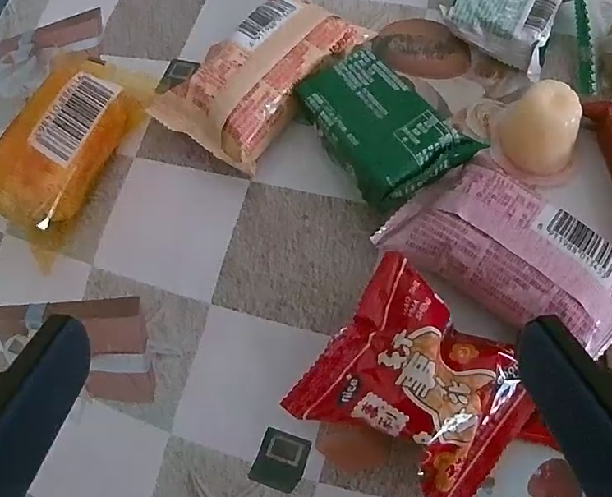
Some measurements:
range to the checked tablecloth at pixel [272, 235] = 23.0cm.
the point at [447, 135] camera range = 20.3cm.
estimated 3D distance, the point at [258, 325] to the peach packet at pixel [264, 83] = 10.9cm.
